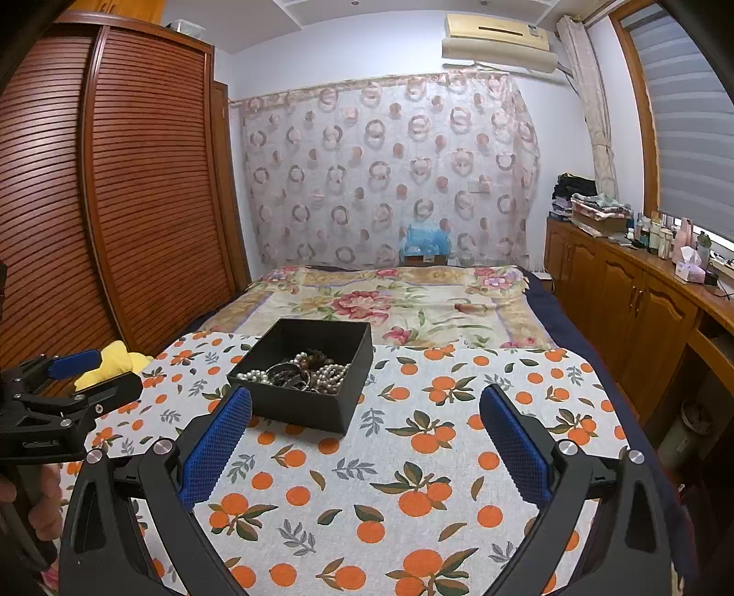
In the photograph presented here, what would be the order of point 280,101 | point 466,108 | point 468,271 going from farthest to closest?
point 280,101 → point 466,108 → point 468,271

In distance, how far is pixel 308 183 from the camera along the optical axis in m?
2.01

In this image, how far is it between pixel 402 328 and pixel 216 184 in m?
1.12

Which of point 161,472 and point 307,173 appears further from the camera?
point 307,173

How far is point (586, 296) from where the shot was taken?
1.32m

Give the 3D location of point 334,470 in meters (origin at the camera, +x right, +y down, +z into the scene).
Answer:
(-0.028, 0.145, 0.225)

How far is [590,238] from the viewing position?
4.056 feet

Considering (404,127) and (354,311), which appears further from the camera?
(404,127)

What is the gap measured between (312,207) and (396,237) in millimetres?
699

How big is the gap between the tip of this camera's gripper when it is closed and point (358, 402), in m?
0.19

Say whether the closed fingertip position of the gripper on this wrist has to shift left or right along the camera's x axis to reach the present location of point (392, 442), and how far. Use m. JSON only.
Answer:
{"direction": "right", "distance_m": 0.025}

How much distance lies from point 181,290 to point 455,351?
111.6 centimetres

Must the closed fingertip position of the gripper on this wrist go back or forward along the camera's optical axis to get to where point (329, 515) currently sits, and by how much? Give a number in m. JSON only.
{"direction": "forward", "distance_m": 0.054}

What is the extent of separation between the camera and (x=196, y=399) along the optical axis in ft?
1.03

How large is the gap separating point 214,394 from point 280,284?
1.13m

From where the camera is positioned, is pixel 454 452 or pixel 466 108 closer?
pixel 454 452

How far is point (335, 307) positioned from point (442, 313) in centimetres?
44.0

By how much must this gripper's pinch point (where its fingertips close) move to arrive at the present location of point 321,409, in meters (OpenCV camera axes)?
(-0.042, 0.057, 0.120)

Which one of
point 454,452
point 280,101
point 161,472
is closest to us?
point 161,472

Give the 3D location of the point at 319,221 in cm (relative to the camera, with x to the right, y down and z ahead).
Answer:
(-35.9, -69.5, 213.6)

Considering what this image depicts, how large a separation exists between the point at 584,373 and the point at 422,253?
70.03 inches

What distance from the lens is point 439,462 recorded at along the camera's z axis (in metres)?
0.22

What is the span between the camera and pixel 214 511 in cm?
17.7

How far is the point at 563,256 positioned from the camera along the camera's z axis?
1.61 metres

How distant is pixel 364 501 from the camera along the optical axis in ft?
0.64

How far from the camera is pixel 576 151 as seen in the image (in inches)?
57.63

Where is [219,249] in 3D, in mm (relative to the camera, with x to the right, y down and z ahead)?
(-734, -302, 1260)
